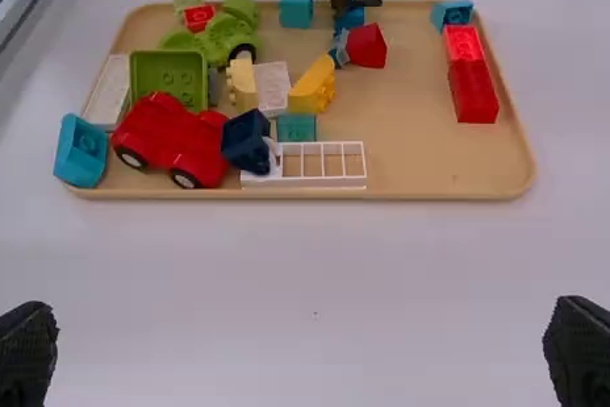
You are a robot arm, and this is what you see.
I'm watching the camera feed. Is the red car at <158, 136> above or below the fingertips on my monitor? Above
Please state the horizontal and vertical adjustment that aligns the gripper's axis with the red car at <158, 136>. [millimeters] 112 mm to the left, 98 mm down
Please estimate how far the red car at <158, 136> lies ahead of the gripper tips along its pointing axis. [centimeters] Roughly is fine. Roughly 29 cm
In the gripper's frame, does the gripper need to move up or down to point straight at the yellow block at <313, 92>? Down
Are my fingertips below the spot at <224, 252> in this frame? Yes
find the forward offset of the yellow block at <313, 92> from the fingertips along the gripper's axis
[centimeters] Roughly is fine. Roughly 34 cm
